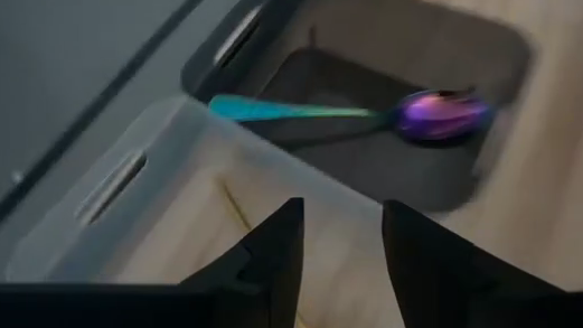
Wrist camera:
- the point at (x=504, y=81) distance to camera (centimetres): 22.9
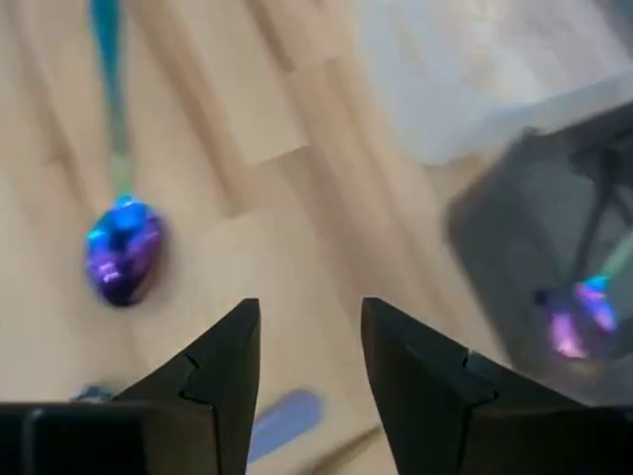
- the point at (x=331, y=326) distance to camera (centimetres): 24.1
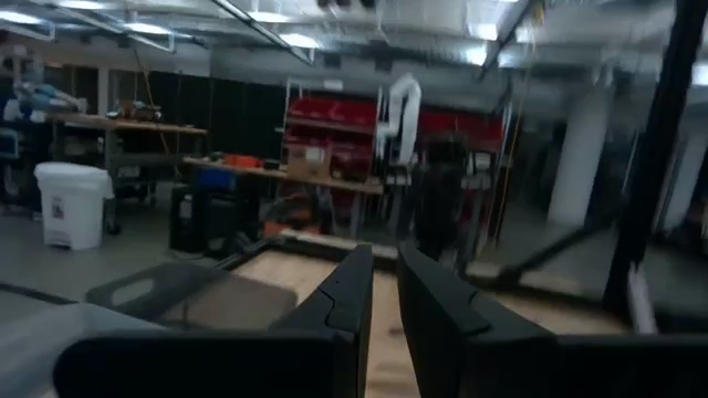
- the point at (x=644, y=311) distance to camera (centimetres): 63.7
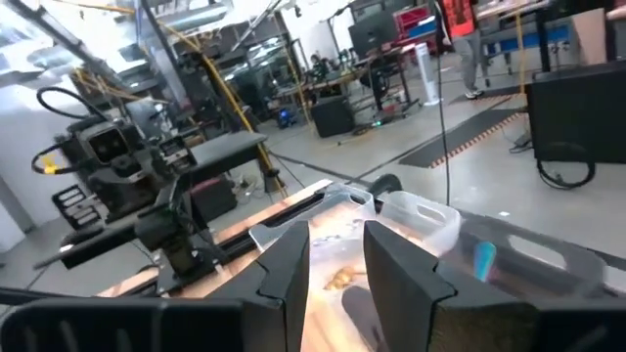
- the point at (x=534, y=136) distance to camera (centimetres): 203.4
